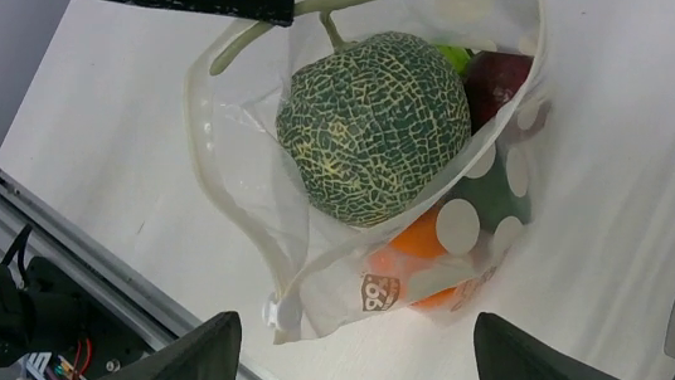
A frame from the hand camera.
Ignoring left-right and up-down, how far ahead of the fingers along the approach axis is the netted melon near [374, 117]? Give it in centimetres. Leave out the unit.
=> 14.5
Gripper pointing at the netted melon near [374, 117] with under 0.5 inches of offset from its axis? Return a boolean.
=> false
